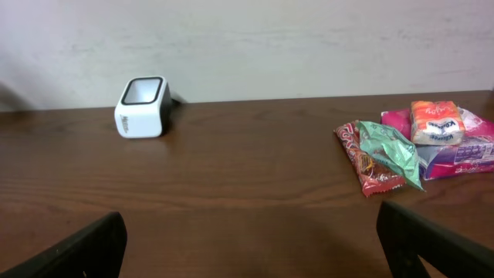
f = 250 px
<question>Tell the distance of the fingers tips to the small orange pack at <436, 122>.
A) 18.0 cm
B) 34.2 cm
C) 65.2 cm</question>
<answer>B</answer>
